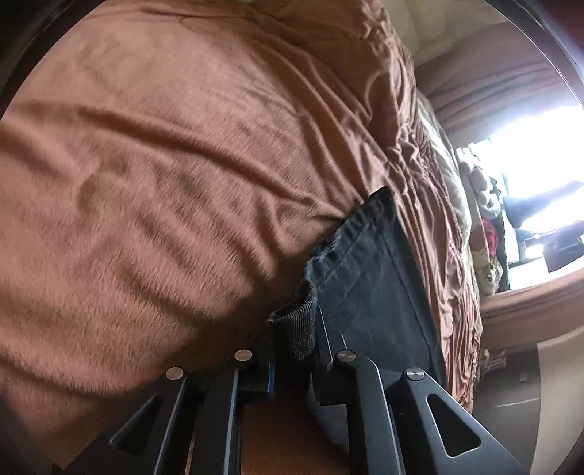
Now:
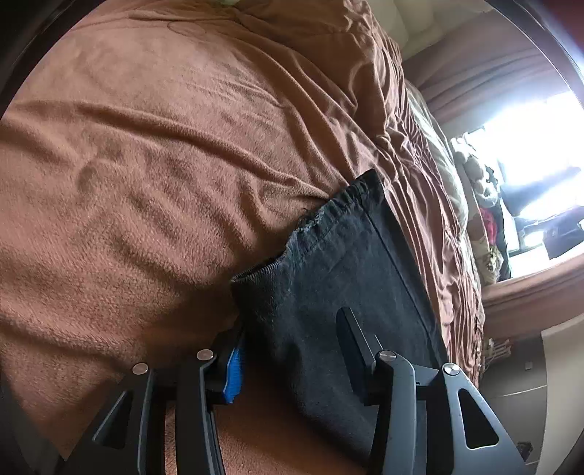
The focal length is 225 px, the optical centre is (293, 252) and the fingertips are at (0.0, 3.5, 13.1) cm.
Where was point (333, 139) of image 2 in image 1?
[348, 153]
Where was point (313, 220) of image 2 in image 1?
[329, 246]
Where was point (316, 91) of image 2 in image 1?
[332, 100]
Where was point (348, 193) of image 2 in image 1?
[364, 212]
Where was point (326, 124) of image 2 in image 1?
[342, 136]
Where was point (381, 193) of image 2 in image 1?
[394, 211]
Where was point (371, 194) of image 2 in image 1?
[384, 213]
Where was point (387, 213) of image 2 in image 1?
[398, 230]
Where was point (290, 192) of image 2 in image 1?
[308, 212]
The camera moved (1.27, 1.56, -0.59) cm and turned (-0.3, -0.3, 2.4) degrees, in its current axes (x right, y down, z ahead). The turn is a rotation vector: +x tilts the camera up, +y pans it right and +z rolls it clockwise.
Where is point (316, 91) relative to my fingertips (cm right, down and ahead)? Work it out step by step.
In image 1: (332, 100)
Lens distortion: too large to triangulate
Depth by eye ≈ 23.8 cm
Right of the camera ≈ 3.0 cm
Down from the camera ≈ -21.1 cm
From the fingertips = (right, down, depth) − fingertips = (3.0, -21.1, 23.8) − (0.0, 3.5, 13.1) = (3.0, -24.6, 10.7) cm
Between the fingers? no
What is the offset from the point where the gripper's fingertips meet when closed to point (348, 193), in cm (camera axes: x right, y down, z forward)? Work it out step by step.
In image 1: (364, 212)
Lens distortion: small
With the camera's turn undone = (364, 212) rotated by (0.3, 0.3, -2.4) degrees = (364, 208)
Disparity in x = 364 − 348 = 16 px
Pixels from centre = 364 − 293 = 71 px
Depth = (focal length × move right − pixels from centre × move ahead) ÷ disparity = (225 × 1.27 − 71 × (-0.59)) ÷ 16 = (285.75 − (-41.89)) ÷ 16 = 327.64 ÷ 16 = 20.5 cm
Right of the camera ≈ 5.3 cm
Down from the camera ≈ -5.7 cm
From the fingertips = (right, down, depth) − fingertips = (5.3, -5.7, 20.5) − (0.0, 3.5, 13.1) = (5.3, -9.2, 7.4) cm
Between the fingers? no
